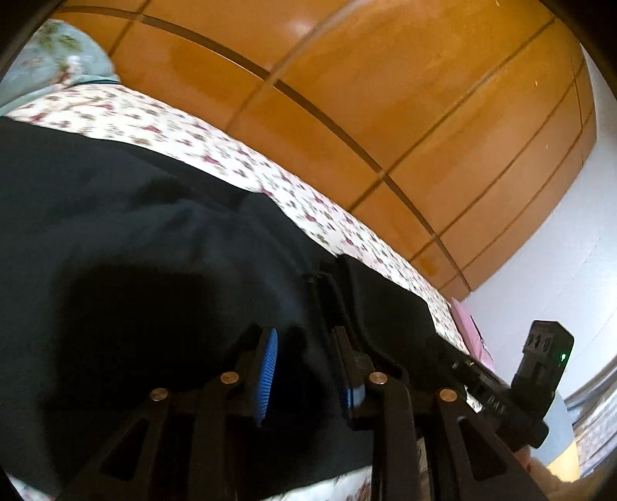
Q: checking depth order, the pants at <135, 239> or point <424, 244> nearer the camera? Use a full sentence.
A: Of point <424, 244> and the pants at <135, 239>, the one nearer the lens is the pants at <135, 239>.
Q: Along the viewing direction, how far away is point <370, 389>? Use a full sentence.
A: The range from the camera to point <370, 389> is 0.071 meters.
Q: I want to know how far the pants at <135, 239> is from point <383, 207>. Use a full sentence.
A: The direct distance between the pants at <135, 239> and point <383, 207> works out to 0.673 meters.
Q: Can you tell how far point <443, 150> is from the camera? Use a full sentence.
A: The depth of point <443, 150> is 0.545 meters.
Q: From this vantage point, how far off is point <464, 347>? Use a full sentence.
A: Seen from the camera, point <464, 347> lies at a depth of 0.698 meters.
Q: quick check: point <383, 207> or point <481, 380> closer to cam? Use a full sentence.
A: Point <383, 207> and point <481, 380> differ in depth, and the closer of them is point <481, 380>.
